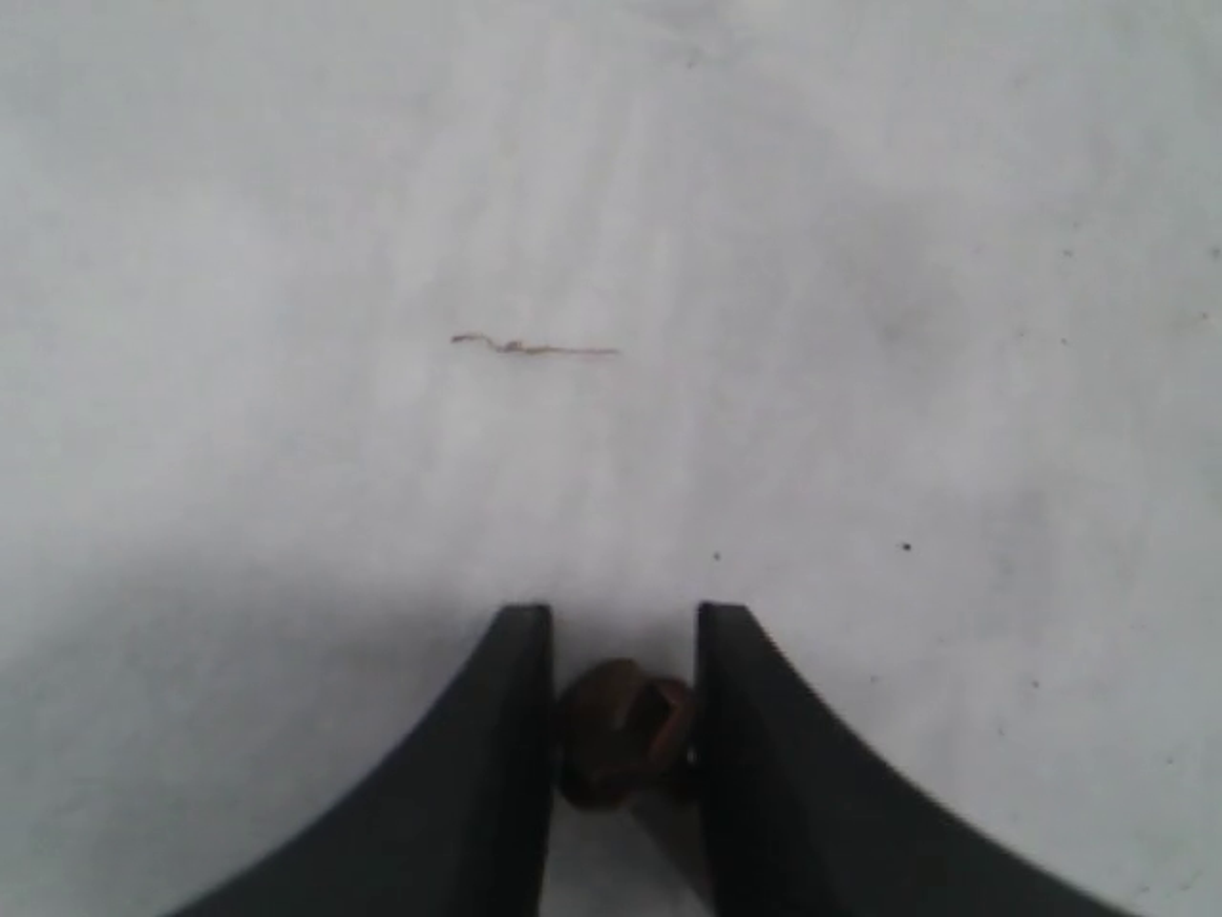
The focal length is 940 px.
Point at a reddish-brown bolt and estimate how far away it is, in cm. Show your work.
Pixel: (617, 728)
Opposite edges: (627, 658), (627, 801)
Size in the image = 801 - 658 = 143 px
Actual size: about 1.7 cm
Distance from the camera = focal length * actual size / size in the image = 940 * 1.7 / 143 = 11.2 cm
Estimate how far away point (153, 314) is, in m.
0.11
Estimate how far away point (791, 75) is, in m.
0.13
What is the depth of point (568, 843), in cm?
12.1
